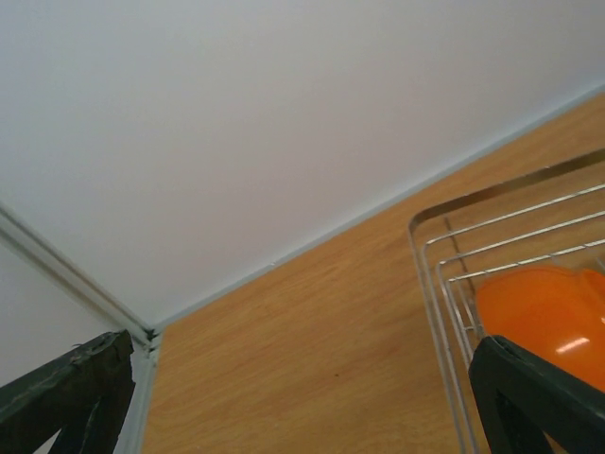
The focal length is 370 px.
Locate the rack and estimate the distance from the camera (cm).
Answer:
(423, 269), 44.9 cm

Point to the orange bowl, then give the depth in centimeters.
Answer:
(539, 312), 23.9 centimeters

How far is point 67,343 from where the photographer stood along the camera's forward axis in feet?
1.669

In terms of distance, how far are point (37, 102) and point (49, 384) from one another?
1.618 feet

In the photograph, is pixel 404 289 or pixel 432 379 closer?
pixel 432 379

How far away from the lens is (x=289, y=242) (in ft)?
2.010

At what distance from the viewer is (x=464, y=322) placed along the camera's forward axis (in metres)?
0.375

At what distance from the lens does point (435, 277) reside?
0.434m

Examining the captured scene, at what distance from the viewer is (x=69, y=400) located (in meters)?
0.070

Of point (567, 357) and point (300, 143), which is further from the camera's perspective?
point (300, 143)

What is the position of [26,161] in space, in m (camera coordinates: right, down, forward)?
(-0.352, -0.081, 0.473)

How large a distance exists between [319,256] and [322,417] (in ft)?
0.795

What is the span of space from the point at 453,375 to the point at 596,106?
44.7 centimetres

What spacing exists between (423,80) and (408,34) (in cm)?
6.6

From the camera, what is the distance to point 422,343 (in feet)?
1.244

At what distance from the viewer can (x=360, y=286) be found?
1.570 feet

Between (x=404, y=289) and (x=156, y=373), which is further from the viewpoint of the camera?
(x=156, y=373)

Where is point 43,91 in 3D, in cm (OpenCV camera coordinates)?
(-30.4, -15.7, 43.4)

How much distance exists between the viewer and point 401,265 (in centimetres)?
47.2
